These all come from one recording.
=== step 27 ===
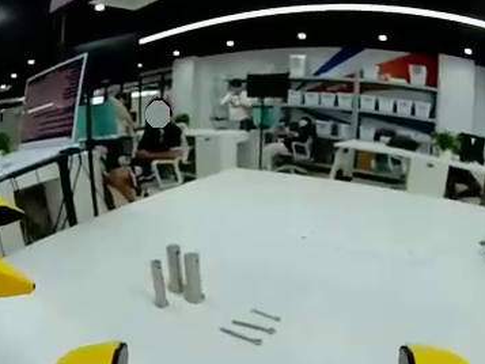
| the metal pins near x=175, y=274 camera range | 0.4 m |
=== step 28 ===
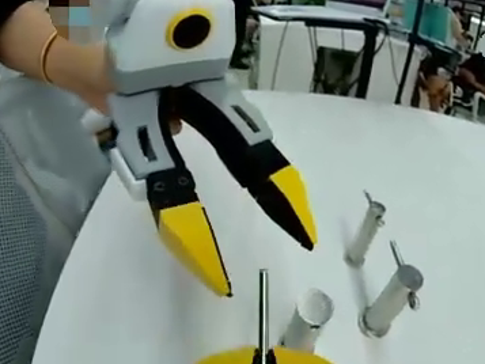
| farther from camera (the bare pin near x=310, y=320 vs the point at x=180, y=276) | the point at x=180, y=276 |
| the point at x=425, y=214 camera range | 0.3 m |
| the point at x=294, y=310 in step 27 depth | 0.3 m |
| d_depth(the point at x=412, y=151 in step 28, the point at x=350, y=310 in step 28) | 0.2 m |
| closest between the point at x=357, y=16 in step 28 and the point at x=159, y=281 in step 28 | the point at x=159, y=281 in step 28 |
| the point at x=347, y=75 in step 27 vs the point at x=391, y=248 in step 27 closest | the point at x=391, y=248 in step 27 |
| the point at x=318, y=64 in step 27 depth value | 5.4 m |
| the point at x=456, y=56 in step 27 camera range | 4.0 m |
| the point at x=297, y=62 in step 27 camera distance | 5.4 m |
